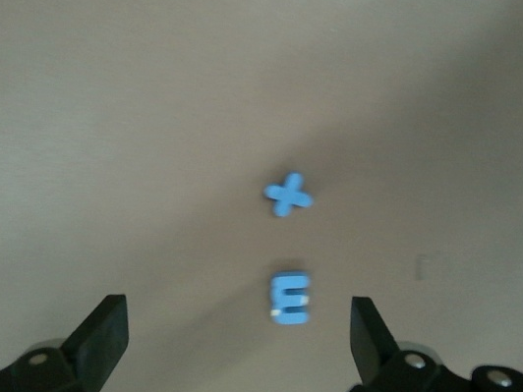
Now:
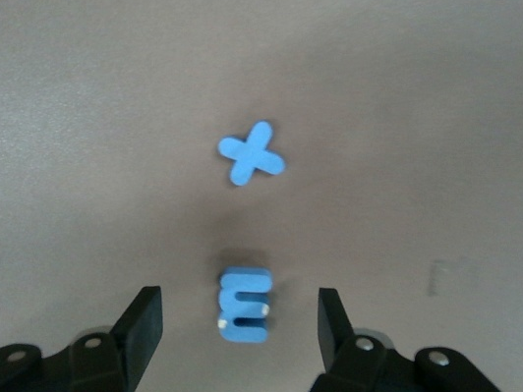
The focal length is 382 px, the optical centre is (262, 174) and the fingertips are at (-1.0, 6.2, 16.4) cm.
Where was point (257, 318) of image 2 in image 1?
[299, 306]
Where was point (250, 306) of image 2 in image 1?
[293, 298]
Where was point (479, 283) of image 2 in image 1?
[451, 268]
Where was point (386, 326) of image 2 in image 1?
[389, 305]
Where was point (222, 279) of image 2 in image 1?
[272, 281]
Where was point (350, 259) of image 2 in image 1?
[362, 260]
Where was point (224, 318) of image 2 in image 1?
[275, 308]
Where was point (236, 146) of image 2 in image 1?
[277, 190]
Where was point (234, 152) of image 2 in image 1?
[276, 194]
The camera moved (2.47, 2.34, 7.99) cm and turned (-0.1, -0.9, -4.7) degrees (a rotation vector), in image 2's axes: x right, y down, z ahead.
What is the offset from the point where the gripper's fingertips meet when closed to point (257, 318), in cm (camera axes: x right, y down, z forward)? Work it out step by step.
Match in image 1: (299, 306)
Lens distortion: small
Corrected for the turn = (299, 306) rotated by (0.1, 0.9, 4.7) degrees = (294, 308)
Parallax in x = 294 − 257 = 37 px
Pixels from centre = 294 − 262 = 32 px
Depth = (focal length × move right − pixels from centre × move ahead) ÷ parallax = (382 × 2.47 − 32 × 7.99) ÷ 37 = (943.54 − 255.68) ÷ 37 = 687.86 ÷ 37 = 18.6 cm
Right of the camera = (x − centre x) × depth ÷ focal length = (257 − 262) × 18.6 ÷ 382 = -0.2 cm
Down from the camera = (y − centre y) × depth ÷ focal length = (318 − 174) × 18.6 ÷ 382 = 7.0 cm
Offset = (right, down, depth) − fingertips = (-0.2, 7.0, 18.6) − (-1.0, 6.2, 16.4) = (0.8, 0.8, 2.2) cm
If I closed now, would that point be between the fingertips? no
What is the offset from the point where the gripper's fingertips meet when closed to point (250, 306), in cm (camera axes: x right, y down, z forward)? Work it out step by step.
Match in image 1: (293, 298)
Lens distortion: small
Corrected for the turn = (293, 298) rotated by (0.1, 0.9, 4.7) degrees = (289, 300)
Parallax in x = 289 − 250 = 39 px
Pixels from centre = 289 − 262 = 27 px
Depth = (focal length × move right − pixels from centre × move ahead) ÷ parallax = (382 × 2.47 − 27 × 7.99) ÷ 39 = (943.54 − 215.73) ÷ 39 = 727.81 ÷ 39 = 18.7 cm
Right of the camera = (x − centre x) × depth ÷ focal length = (250 − 262) × 18.7 ÷ 382 = -0.6 cm
Down from the camera = (y − centre y) × depth ÷ focal length = (306 − 174) × 18.7 ÷ 382 = 6.5 cm
Offset = (right, down, depth) − fingertips = (-0.6, 6.5, 18.7) − (-1.0, 6.2, 16.4) = (0.4, 0.3, 2.3) cm
If I closed now, would that point be between the fingertips? no
